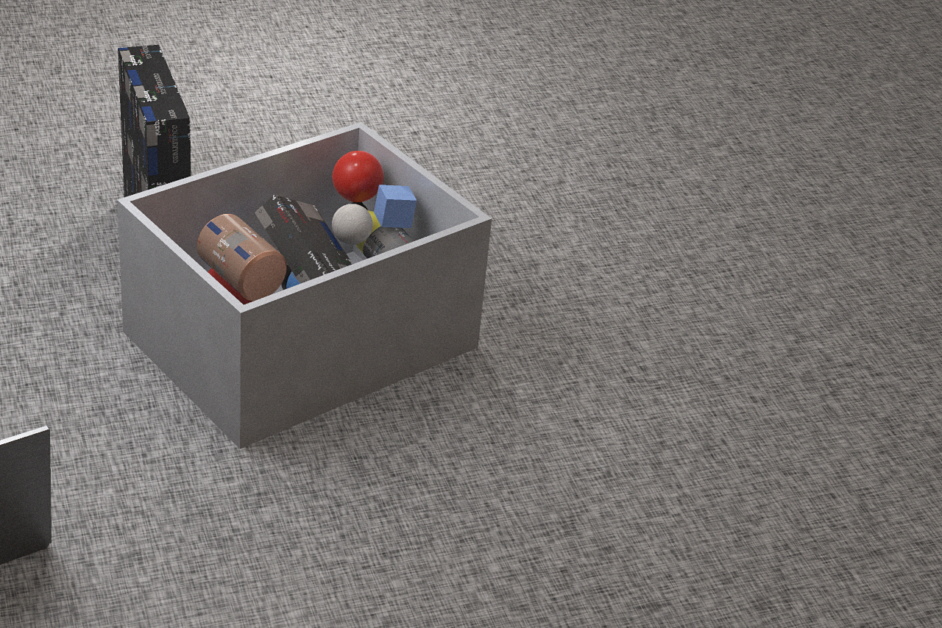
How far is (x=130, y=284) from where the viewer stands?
234.5cm

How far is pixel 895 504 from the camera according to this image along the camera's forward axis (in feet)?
7.414

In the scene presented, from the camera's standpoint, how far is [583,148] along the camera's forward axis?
2935 mm

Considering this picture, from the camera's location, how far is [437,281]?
2323mm

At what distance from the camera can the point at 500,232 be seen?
8.867 feet

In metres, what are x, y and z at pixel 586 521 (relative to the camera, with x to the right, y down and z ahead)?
(0.147, 0.263, 2.183)

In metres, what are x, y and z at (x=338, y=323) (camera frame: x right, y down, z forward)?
(-0.171, 0.012, 2.237)

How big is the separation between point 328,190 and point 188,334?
0.376 m

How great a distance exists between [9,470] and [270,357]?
0.382m

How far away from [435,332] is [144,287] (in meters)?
0.398

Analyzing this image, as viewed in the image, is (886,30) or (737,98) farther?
(886,30)

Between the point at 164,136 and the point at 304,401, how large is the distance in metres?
0.434

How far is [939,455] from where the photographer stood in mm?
2348

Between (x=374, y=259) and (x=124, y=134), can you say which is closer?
(x=374, y=259)

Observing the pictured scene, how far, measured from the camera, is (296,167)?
8.053 feet

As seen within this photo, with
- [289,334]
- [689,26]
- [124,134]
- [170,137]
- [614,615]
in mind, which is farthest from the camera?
[689,26]

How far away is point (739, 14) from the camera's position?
3.405m

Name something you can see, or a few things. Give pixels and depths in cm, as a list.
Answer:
- ball [352, 223]: 236.8 cm
- can [241, 257]: 221.1 cm
